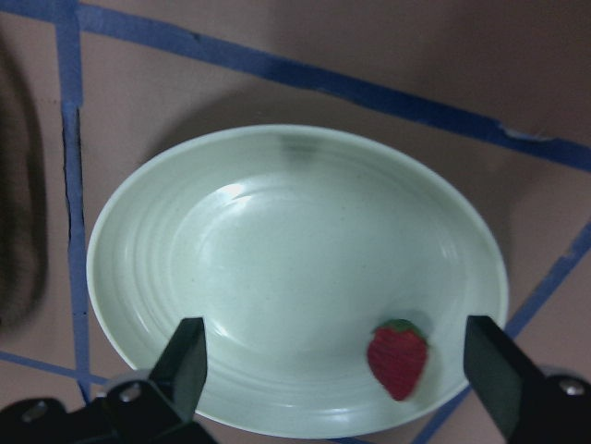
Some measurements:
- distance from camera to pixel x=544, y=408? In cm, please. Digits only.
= 9.2
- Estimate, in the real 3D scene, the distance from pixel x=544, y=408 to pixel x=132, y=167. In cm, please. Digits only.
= 18.0
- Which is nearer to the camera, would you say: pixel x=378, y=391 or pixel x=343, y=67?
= pixel x=343, y=67
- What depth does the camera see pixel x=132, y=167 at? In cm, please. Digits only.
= 19.9
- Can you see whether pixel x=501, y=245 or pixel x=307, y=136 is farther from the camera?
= pixel x=501, y=245
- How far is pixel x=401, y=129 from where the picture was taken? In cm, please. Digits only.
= 17.5
